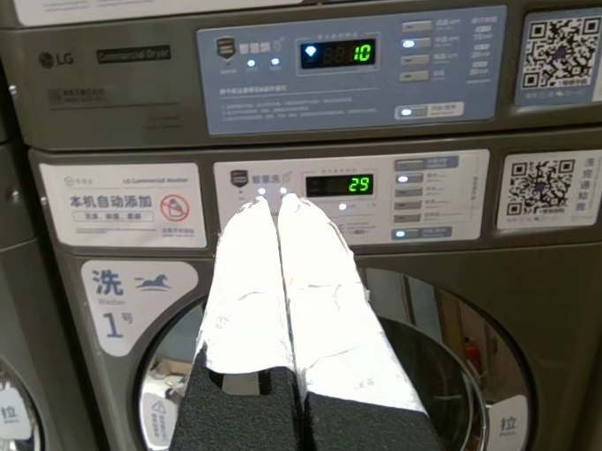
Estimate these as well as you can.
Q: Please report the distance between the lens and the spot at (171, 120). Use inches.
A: 22.7 inches
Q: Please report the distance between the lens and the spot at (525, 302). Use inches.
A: 27.6 inches
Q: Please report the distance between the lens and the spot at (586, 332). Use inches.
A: 29.1 inches
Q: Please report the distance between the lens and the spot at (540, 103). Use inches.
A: 22.9 inches
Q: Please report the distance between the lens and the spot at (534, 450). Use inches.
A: 32.4 inches
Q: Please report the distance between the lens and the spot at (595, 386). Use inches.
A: 32.7 inches
